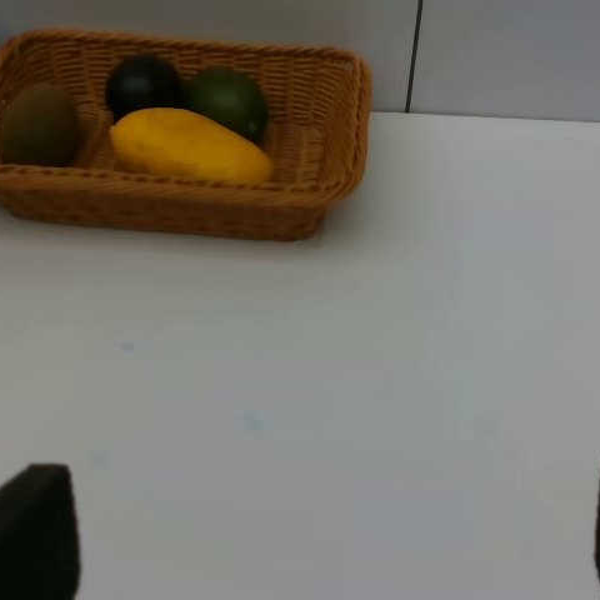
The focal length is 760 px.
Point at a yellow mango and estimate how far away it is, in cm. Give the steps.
Position in the image: (173, 143)
Opposite edges: (110, 136), (263, 151)
Size in pixels = √((263 - 110)² + (151 - 136)²) = 154 px
True size ≈ 11.2 cm
Distance = focal length × true size / size in pixels = 760 × 11.2 / 154 = 55.3 cm
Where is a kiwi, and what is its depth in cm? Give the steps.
Position in the image: (40, 128)
Opposite edges: (1, 124), (79, 124)
Size in pixels = 79 - 1 = 78 px
True size ≈ 5.6 cm
Distance = focal length × true size / size in pixels = 760 × 5.6 / 78 = 54.6 cm
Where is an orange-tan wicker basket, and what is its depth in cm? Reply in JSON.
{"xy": [318, 88], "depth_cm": 64.6}
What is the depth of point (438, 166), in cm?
63.5
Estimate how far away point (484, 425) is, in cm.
45.8
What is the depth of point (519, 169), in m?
0.636
